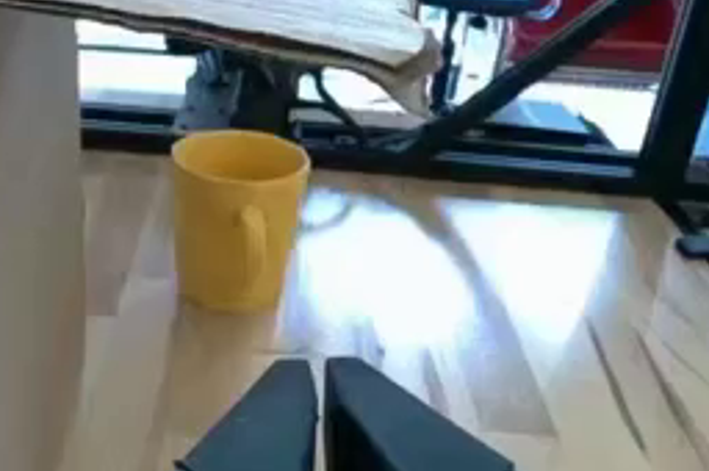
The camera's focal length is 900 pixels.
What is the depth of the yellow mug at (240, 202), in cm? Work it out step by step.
Physical size ≈ 11.4 cm
Edge pixels: (240, 131), (240, 308)
Apparent size = 308 - 131 = 177 px
Distance from the camera = focal length * physical size / apparent size = 900 * 11.4 / 177 = 58.0 cm
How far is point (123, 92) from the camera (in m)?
0.85
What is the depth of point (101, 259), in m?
0.61
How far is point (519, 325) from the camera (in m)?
0.58
